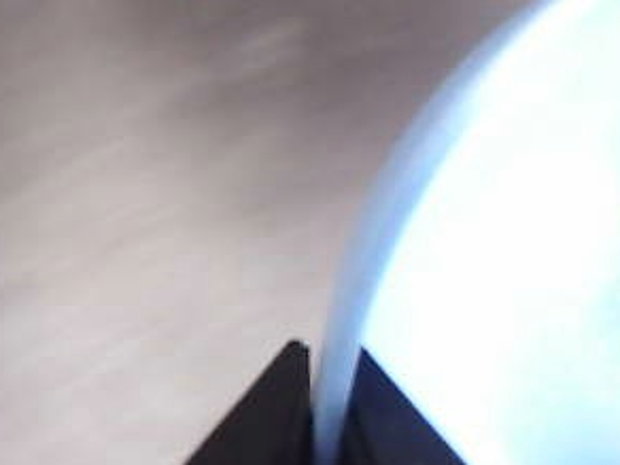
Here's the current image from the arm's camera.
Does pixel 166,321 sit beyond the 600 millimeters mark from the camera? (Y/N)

N.

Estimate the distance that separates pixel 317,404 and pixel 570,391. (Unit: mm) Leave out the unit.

66

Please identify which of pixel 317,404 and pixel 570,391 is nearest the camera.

pixel 317,404

